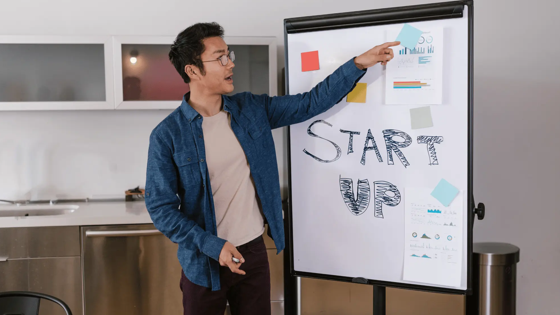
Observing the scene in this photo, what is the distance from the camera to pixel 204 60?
139cm

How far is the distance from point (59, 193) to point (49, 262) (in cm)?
63

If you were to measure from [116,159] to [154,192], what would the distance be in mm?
1368

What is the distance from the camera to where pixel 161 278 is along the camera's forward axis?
2.09m

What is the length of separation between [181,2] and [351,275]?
1.88 m

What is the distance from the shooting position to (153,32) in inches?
99.1

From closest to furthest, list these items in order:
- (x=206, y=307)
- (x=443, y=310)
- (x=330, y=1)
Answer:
(x=206, y=307) < (x=443, y=310) < (x=330, y=1)

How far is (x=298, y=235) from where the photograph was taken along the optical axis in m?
1.57

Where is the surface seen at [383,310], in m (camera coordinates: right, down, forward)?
(0.37, 0.54, 1.49)

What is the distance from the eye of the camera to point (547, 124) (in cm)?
256

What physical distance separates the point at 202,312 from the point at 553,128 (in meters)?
2.36

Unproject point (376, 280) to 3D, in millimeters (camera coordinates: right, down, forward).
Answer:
(337, 427, 1464)

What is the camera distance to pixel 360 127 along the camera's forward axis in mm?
1449

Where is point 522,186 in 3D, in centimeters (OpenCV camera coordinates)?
(150, 18, 259)

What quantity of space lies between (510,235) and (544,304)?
0.48 meters

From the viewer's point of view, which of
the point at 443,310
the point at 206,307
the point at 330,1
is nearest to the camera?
the point at 206,307

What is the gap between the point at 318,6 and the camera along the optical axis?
255 centimetres

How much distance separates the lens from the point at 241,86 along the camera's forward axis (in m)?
2.32

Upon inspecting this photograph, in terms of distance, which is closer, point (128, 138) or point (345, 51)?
point (345, 51)

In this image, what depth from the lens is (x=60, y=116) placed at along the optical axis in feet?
8.32

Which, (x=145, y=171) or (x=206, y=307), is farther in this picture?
(x=145, y=171)

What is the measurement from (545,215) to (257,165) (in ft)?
6.88

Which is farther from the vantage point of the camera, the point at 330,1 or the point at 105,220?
the point at 330,1
